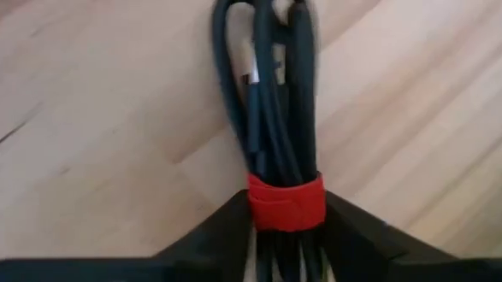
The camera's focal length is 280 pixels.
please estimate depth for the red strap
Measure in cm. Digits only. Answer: 7.9
